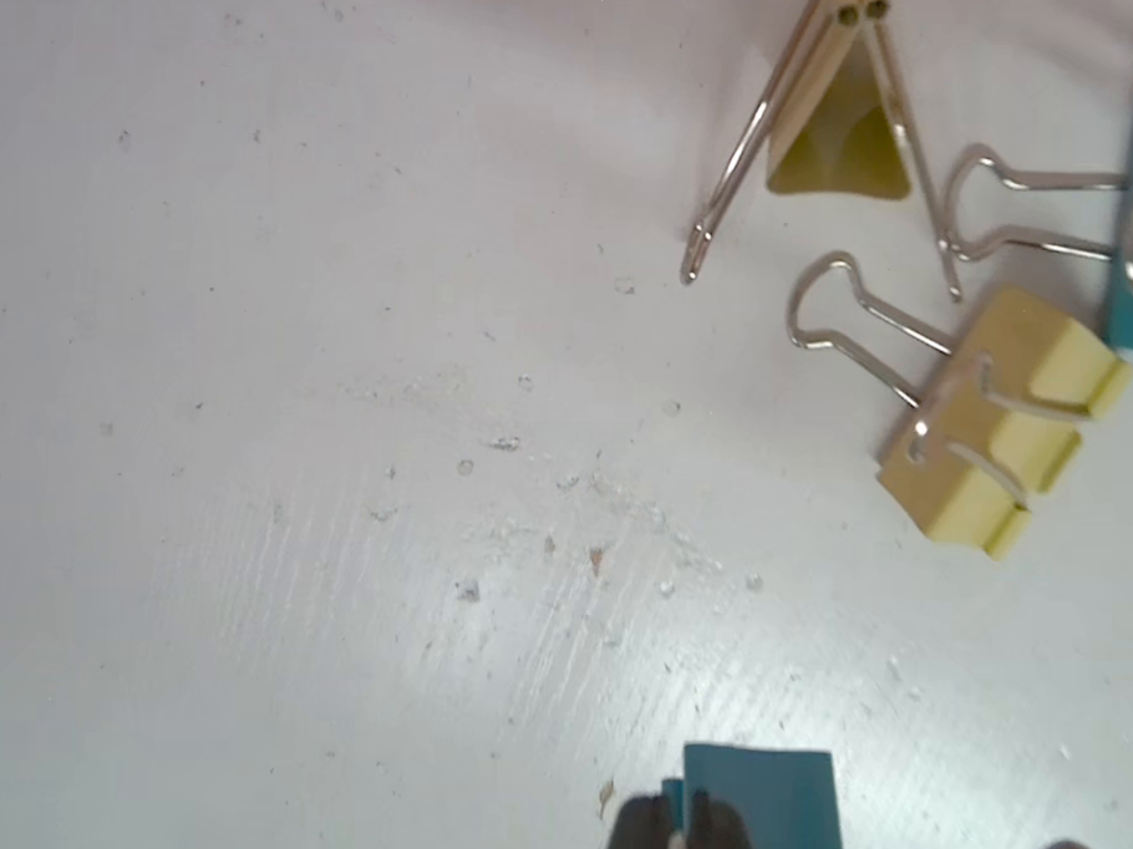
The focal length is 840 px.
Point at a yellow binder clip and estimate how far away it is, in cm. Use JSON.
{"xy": [985, 441], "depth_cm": 18.1}
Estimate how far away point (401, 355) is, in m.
0.206
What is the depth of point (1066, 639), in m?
0.203
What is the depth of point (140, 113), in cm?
20.2
